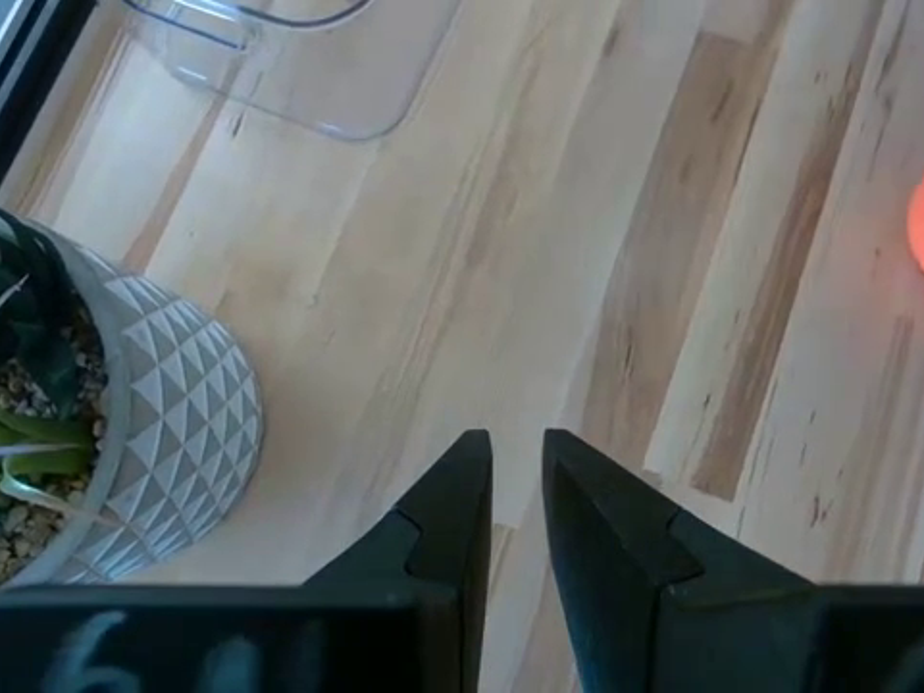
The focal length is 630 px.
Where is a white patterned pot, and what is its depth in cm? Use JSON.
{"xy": [179, 401], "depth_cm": 21.1}
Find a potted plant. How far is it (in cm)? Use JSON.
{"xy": [56, 420], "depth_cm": 17.5}
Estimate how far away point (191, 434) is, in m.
0.22
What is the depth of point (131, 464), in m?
0.19
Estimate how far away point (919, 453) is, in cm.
28.9
